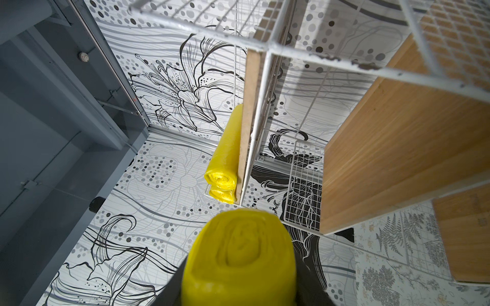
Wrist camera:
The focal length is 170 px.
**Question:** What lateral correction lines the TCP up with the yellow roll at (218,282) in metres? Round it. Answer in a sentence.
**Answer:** The sideways correction needed to align the end effector with the yellow roll at (218,282) is 0.01 metres left.

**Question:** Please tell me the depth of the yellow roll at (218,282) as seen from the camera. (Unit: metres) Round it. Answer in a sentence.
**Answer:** The distance from the camera to the yellow roll at (218,282) is 0.06 metres.

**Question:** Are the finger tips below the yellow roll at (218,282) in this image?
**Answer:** No.

